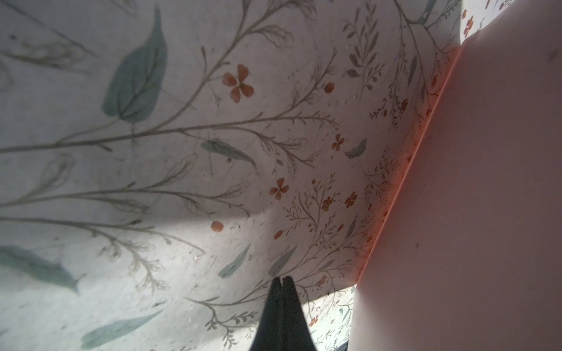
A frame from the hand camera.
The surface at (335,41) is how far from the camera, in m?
0.107 m

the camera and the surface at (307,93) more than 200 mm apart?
No

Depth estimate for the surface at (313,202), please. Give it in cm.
15.2 cm

